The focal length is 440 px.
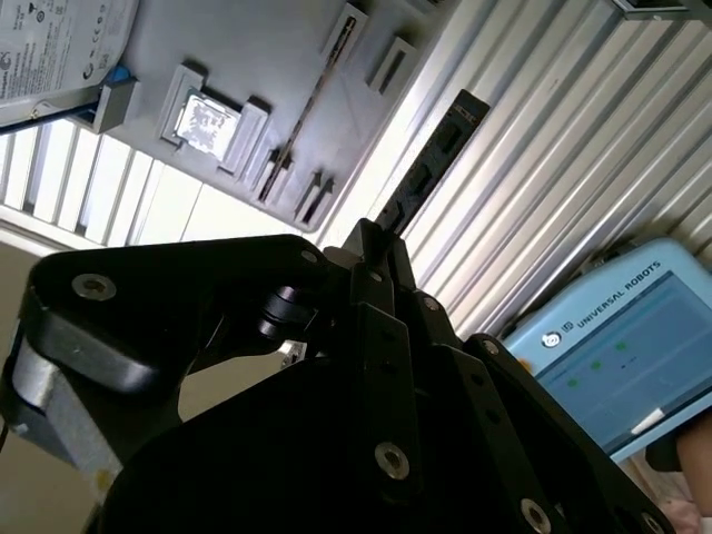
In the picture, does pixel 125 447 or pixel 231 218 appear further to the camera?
pixel 231 218

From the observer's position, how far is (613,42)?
0.981ft

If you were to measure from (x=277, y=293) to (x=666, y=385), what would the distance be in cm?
46.3

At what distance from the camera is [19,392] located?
0.075 metres

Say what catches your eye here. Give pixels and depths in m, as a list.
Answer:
- grey parts tray (268,46): 0.288 m
- ram (434,156): 0.135 m

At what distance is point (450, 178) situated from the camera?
0.345m

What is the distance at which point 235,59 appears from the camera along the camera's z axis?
29.1cm

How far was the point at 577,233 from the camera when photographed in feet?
1.220

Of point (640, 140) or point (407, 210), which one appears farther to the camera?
point (640, 140)

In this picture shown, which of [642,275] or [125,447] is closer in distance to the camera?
[125,447]

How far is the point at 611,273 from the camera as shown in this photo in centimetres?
35.2

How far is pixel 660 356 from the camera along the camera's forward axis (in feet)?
1.313

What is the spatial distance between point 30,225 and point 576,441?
413 mm

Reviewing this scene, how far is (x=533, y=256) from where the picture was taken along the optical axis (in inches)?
15.03

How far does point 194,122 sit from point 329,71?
3.89 inches

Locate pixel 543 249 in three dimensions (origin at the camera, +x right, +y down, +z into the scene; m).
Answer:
(0.163, -0.014, 0.379)

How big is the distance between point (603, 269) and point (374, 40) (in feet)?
0.822

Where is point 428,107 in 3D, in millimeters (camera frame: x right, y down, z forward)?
(53, -115, 317)
